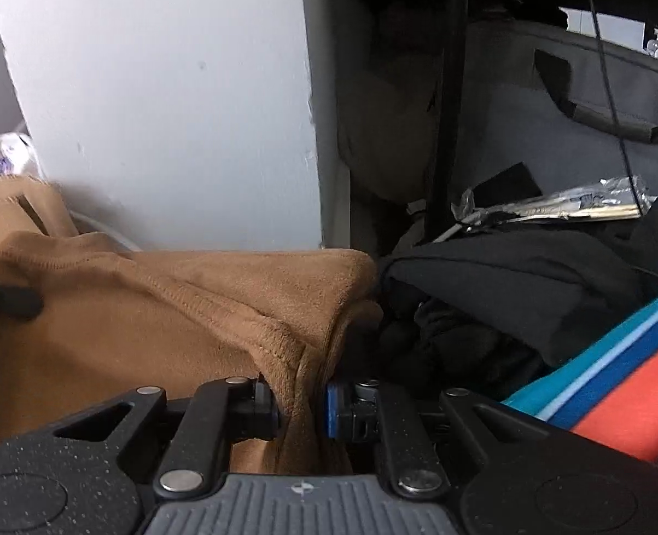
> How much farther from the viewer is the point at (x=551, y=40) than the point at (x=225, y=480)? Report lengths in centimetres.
27.8
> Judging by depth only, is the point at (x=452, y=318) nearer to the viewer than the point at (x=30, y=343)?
No
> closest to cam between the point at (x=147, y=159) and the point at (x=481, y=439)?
point at (x=481, y=439)
